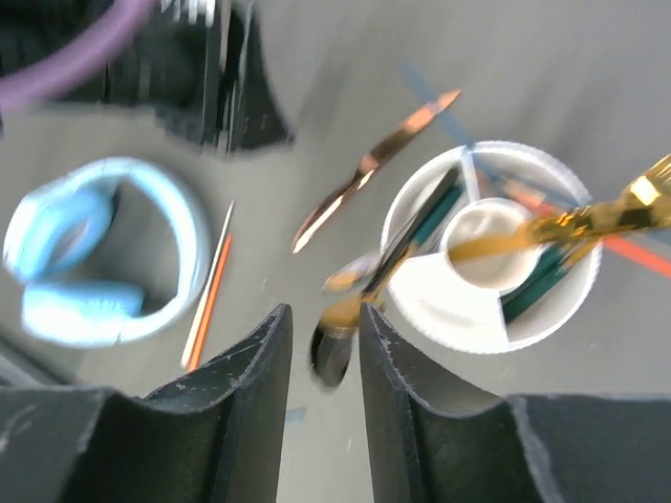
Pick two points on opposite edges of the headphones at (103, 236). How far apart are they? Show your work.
Physical size ≈ 19.2 cm
Edges: (82, 167), (135, 340)
Size in the image = √((135 − 82)² + (340 − 167)²) = 181 px
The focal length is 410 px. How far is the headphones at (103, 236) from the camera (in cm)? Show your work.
Depth = focal length × physical size / size in the image = 410 × 19.2 / 181 = 43.5 cm
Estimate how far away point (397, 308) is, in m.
0.41
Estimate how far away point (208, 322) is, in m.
0.46
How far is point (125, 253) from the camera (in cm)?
47.9
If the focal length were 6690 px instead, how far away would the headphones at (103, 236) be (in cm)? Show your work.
Depth = focal length × physical size / size in the image = 6690 × 19.2 / 181 = 709.7 cm
